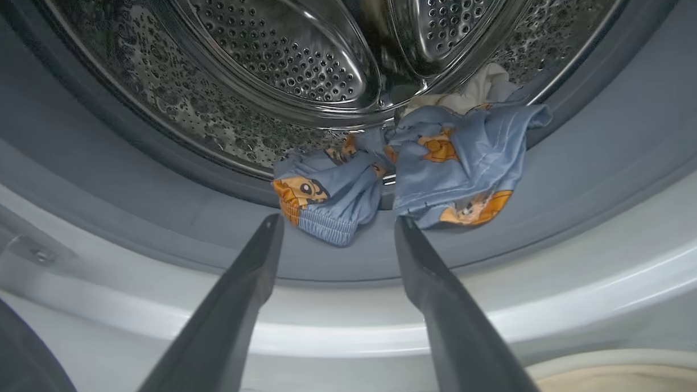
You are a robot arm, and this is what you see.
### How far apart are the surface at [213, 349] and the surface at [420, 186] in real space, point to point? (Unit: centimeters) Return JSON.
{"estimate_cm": 13.9}

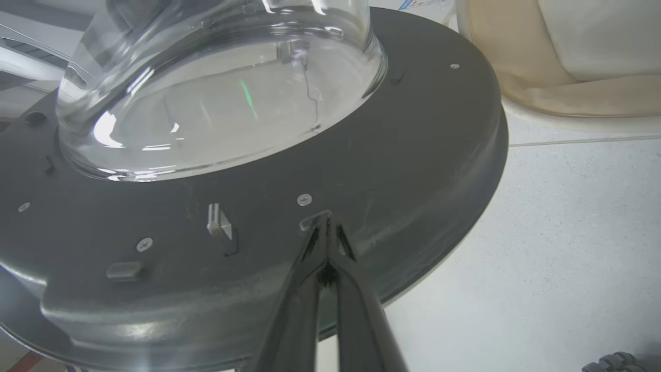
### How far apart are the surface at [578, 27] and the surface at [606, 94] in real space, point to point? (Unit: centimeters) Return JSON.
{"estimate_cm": 8.6}

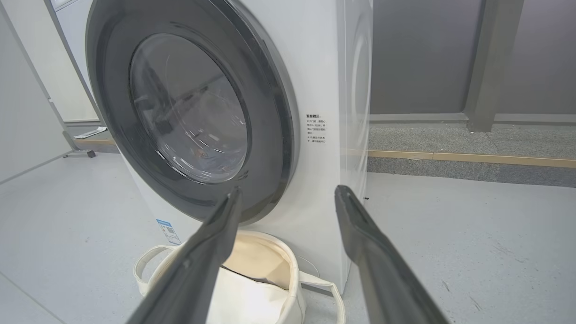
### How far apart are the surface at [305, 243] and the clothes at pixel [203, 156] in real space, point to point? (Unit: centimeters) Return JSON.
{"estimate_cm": 31.2}

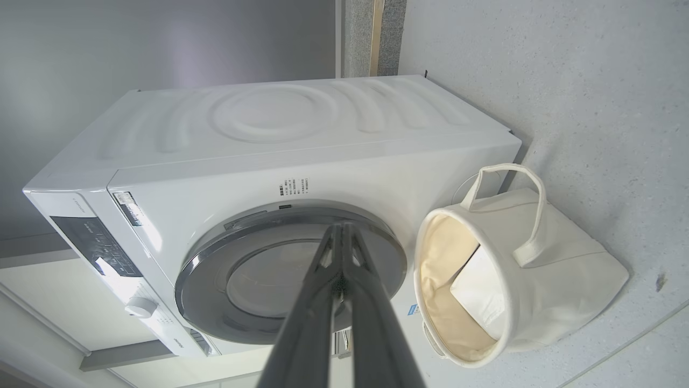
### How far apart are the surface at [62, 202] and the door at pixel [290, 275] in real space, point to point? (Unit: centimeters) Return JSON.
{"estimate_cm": 41.3}

